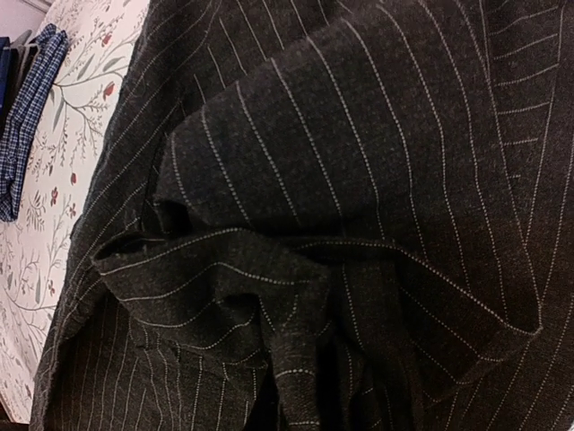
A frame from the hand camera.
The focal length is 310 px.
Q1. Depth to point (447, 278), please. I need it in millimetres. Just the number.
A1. 105

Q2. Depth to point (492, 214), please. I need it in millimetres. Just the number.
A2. 102

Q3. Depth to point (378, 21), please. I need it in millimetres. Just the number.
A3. 88

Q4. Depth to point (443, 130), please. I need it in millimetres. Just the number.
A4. 101

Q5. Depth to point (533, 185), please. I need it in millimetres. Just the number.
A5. 99

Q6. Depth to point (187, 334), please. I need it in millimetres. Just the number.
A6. 101

